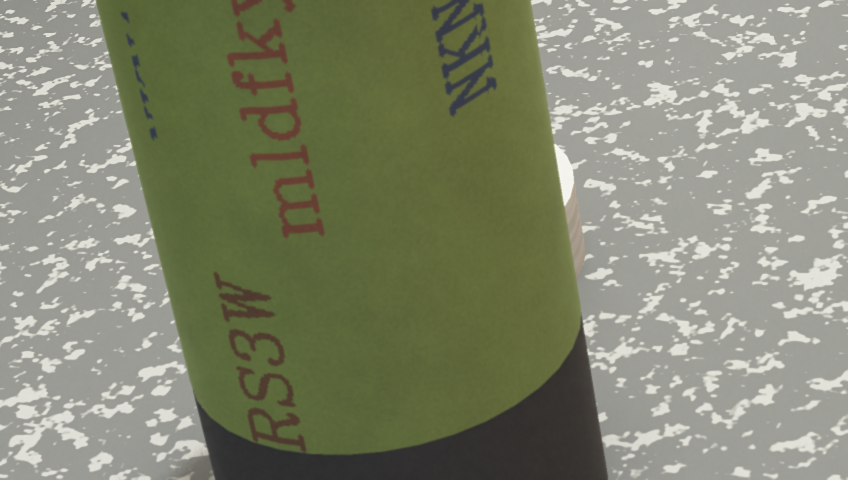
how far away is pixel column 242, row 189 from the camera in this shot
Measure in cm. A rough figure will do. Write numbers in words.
Fifty-one centimetres
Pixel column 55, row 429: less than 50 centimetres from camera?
No
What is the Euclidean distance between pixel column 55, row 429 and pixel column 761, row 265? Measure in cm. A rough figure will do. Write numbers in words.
Sixteen centimetres
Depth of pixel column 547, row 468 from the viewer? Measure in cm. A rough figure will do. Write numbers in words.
Fifty-five centimetres
